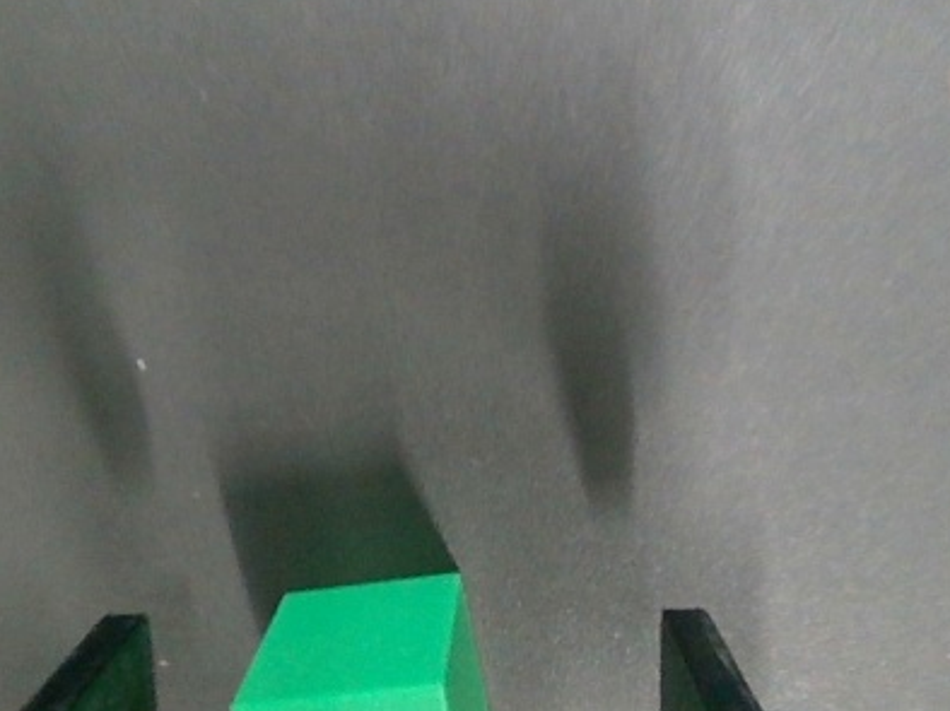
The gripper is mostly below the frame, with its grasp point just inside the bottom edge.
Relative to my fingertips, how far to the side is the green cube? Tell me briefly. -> About 0.7 cm left.
